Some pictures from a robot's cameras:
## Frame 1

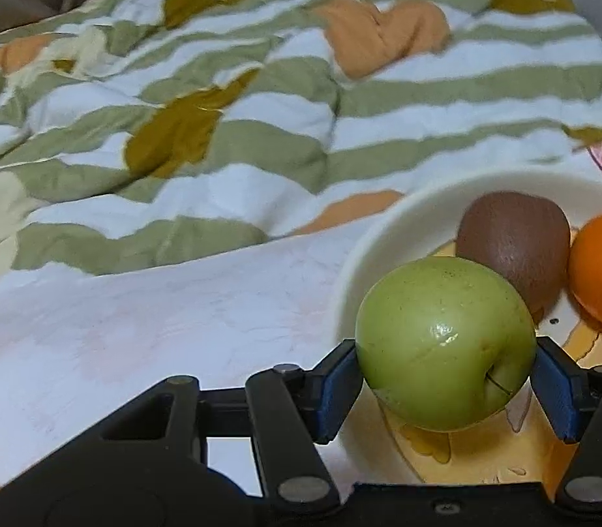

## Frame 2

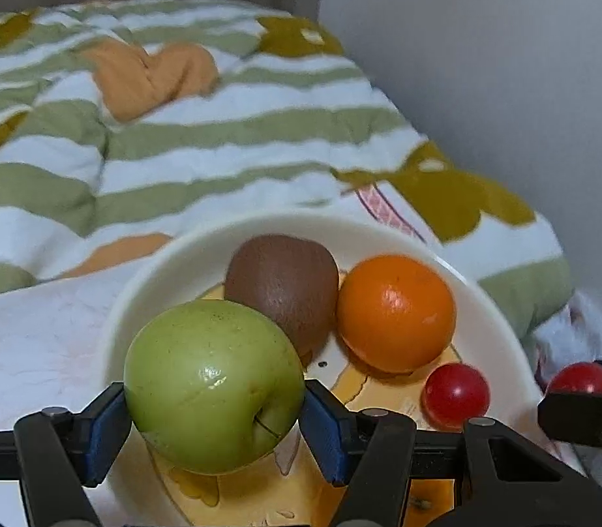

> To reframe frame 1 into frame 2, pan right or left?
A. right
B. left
A
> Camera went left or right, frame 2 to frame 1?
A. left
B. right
A
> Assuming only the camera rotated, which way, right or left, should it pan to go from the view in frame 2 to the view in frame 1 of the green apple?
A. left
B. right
A
